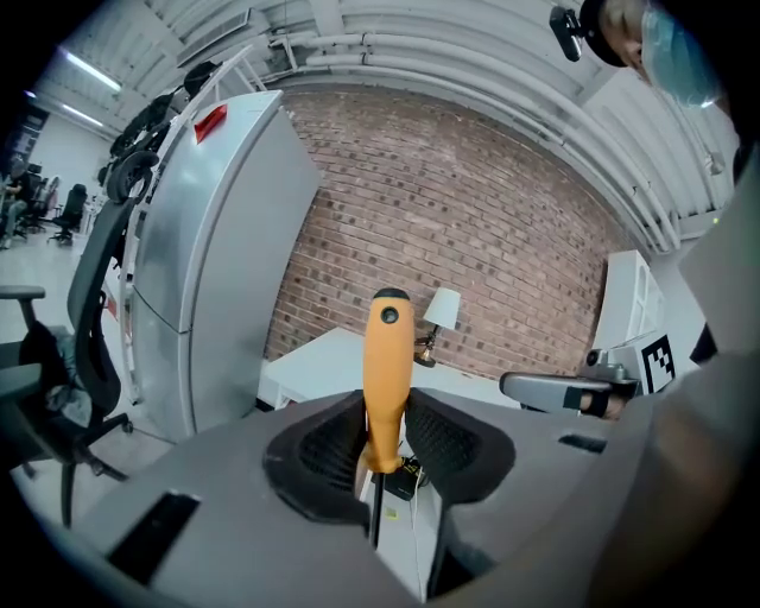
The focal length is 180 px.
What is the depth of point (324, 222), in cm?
95.3
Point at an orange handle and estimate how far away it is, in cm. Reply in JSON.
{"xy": [388, 342], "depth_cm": 8.8}
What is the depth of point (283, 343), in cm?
99.5
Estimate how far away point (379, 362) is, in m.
0.09
